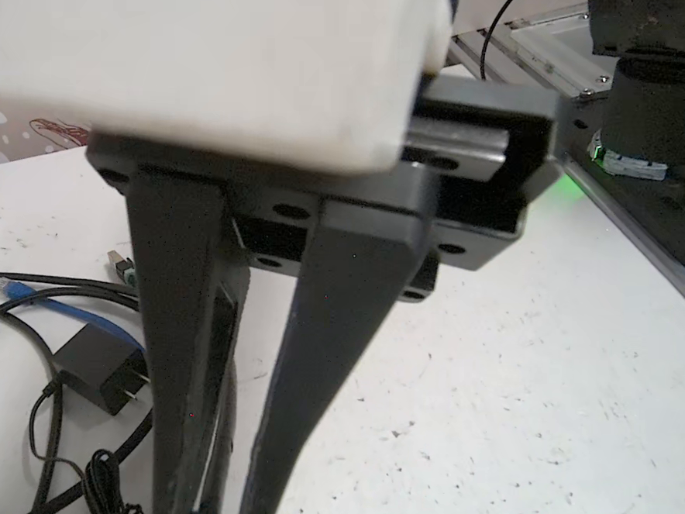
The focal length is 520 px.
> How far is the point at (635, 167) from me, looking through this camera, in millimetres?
about 410 mm
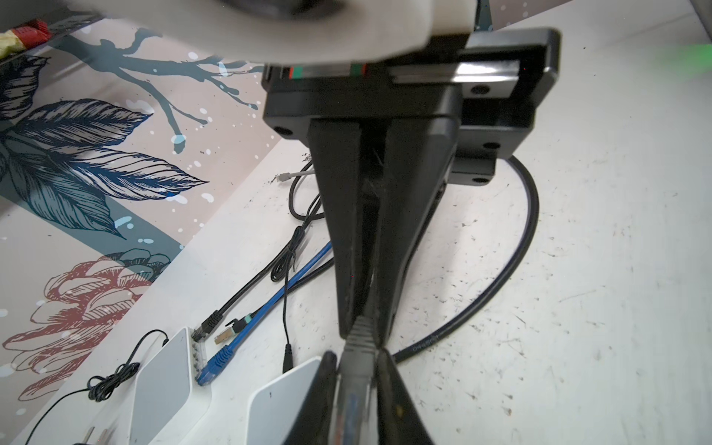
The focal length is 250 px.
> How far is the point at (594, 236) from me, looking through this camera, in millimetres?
about 165 mm
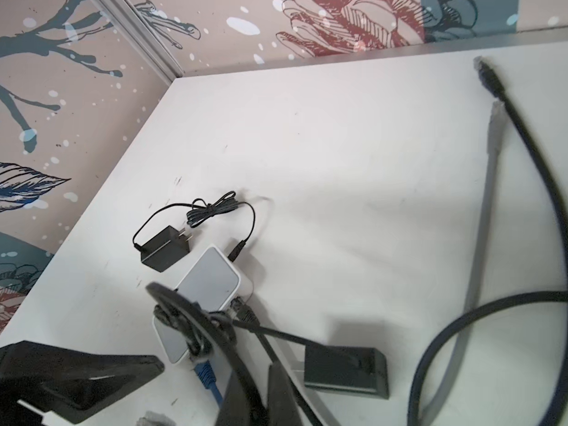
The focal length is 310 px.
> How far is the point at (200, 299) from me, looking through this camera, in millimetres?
about 306 mm
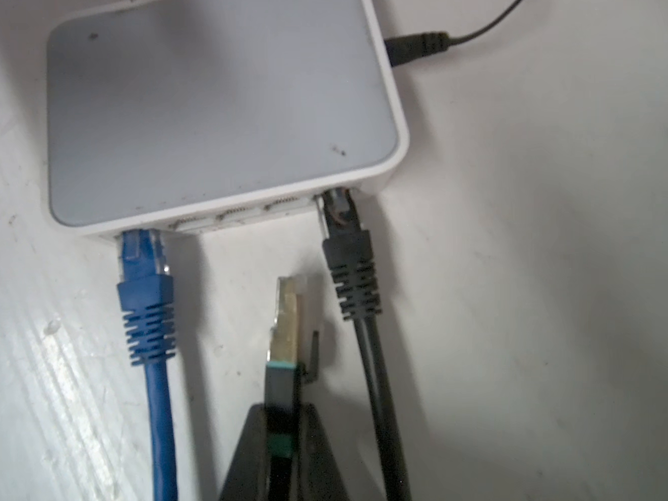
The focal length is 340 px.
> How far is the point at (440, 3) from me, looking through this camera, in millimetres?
about 130 mm
